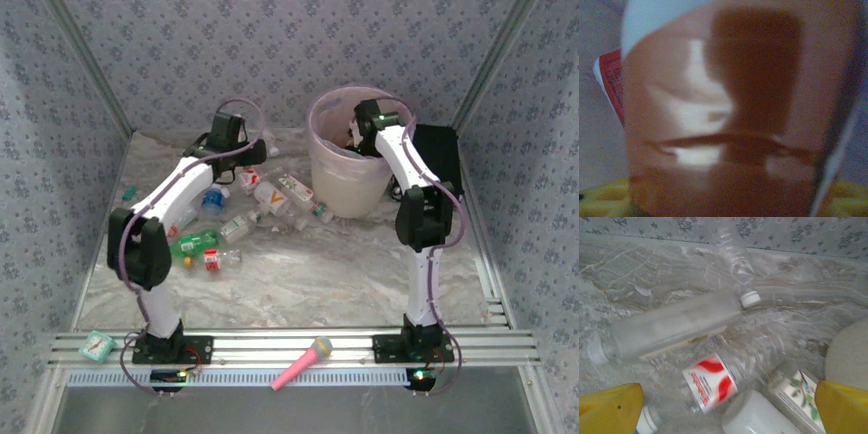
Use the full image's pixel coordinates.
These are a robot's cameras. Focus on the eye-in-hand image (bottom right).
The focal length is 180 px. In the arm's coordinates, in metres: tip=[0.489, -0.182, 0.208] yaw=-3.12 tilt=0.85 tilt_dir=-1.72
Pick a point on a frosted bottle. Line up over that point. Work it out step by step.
Frosted bottle: at (673, 325)
Going straight down, the gripper lands at: (708, 395)
Gap right in the picture: about -0.047 m
Gap up in the picture: about 0.084 m
Picture right, in the arm's axes = (cos(yaw), sin(yaw)) = (cos(-3.12), sin(-3.12)) = (-1.000, -0.022)
Picture up, in the arm's axes = (-sin(yaw), cos(yaw)) = (0.022, -1.000)
Move = gap right * picture right + gap up * picture up = -0.047 * (-1.000, -0.022) + 0.084 * (0.022, -1.000) = (0.049, -0.083) m
New position = tip + move = (0.489, -0.182) + (0.049, -0.083) = (0.538, -0.265) m
Length of the move = sqrt(0.049^2 + (-0.083)^2) = 0.096 m
Lined up before moving (within 0.02 m)? 0.096 >= 0.02, so no
